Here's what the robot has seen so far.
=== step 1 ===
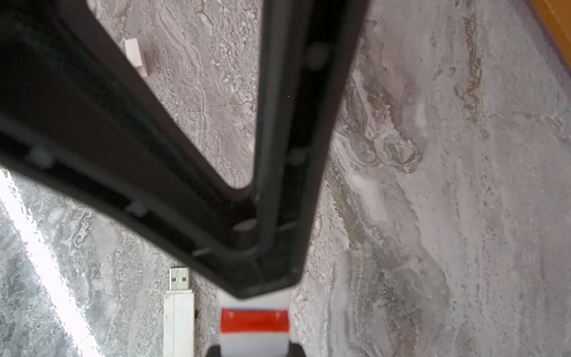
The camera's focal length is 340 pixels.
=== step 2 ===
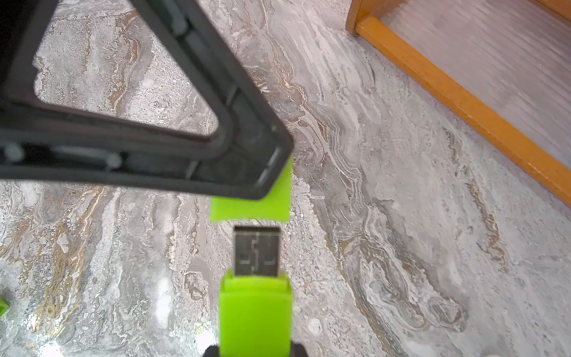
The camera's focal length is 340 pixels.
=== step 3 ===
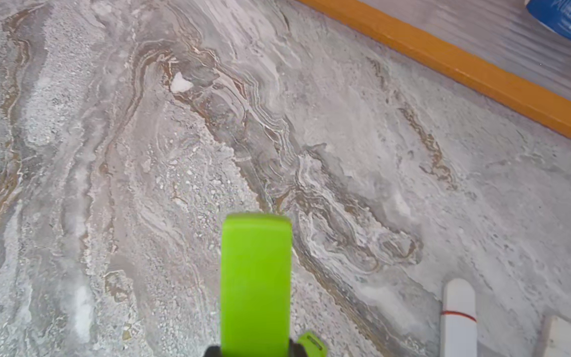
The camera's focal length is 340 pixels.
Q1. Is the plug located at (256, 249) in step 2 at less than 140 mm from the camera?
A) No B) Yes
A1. B) Yes

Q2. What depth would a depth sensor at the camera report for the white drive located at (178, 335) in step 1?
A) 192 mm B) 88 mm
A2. A) 192 mm

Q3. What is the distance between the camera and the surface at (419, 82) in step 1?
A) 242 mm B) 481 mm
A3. A) 242 mm

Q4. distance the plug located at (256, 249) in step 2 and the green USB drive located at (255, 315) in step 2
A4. 15 mm

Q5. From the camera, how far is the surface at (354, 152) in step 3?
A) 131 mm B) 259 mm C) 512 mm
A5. B) 259 mm

